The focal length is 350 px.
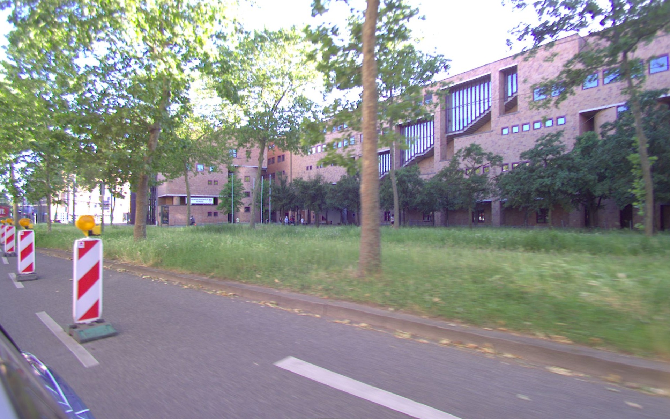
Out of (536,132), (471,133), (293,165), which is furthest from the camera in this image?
(293,165)

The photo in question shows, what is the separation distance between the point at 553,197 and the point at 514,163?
12.5 meters

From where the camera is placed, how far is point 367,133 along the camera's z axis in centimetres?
770

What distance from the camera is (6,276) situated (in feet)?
28.7

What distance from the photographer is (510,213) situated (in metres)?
45.6

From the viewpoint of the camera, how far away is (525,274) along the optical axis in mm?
6412

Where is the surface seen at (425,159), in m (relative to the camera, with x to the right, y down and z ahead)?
(15.35, -7.63, 56.06)

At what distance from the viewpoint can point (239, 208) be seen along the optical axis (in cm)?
7712

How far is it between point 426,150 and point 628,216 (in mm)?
25328

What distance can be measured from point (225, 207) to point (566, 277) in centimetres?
7462

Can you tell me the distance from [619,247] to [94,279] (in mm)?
15358

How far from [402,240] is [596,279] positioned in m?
11.1

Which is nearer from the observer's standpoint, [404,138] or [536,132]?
[404,138]

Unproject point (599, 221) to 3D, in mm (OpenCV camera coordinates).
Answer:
(28016, 1315, 36140)

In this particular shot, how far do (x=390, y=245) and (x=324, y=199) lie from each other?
25.0 m

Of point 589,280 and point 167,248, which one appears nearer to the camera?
point 589,280

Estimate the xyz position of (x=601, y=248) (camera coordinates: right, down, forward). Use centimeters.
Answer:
(930, 134, 1190)

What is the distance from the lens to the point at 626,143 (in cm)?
2048

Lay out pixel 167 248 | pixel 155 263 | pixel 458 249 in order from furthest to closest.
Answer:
1. pixel 458 249
2. pixel 167 248
3. pixel 155 263

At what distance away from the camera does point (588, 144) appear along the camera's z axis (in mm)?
29763

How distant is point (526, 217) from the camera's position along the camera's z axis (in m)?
36.2

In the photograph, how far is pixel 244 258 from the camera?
7825 millimetres

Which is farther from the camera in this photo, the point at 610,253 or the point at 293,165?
the point at 293,165
